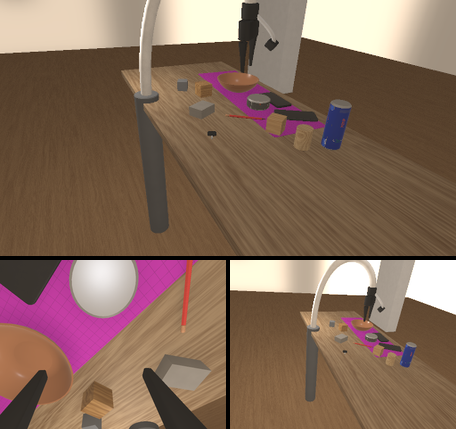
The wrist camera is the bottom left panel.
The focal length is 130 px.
lateral gap from the gripper to the cube at pixel (x=91, y=424): left by 0.4 inches
the block at pixel (x=97, y=400) left-right offset relative to the gripper: right by 0.2 inches
the pencil sideways correction: right by 5.1 inches
fingertip proximity the can or the bowl: the can
forward fingertip travel left to the pencil: 4.6 inches
